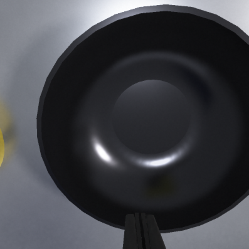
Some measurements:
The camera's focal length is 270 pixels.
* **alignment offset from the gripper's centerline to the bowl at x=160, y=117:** 0.9 inches to the right, 0.5 inches up
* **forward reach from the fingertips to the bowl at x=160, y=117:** 4.5 inches
